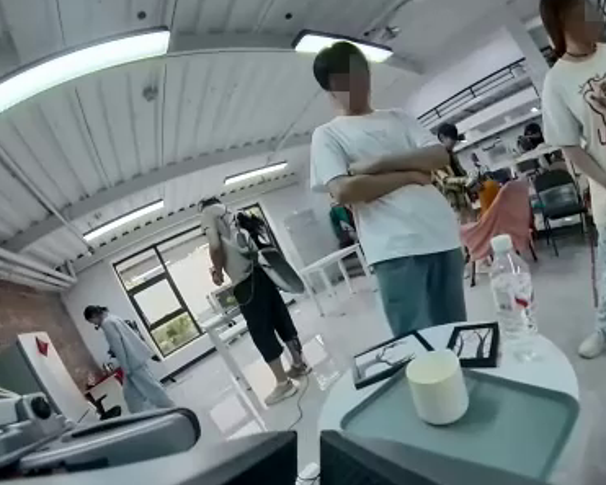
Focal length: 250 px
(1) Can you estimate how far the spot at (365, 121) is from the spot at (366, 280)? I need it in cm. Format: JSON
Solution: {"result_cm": 348.5}
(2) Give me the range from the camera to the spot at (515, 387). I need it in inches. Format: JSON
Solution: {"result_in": 10.8}
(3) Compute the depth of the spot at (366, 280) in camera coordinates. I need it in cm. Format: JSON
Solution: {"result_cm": 411.0}
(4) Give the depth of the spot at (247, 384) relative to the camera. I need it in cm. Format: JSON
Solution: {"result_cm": 219.7}
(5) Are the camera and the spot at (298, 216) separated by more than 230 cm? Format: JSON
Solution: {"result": true}
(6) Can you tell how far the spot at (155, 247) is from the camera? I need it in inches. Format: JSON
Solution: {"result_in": 174.5}
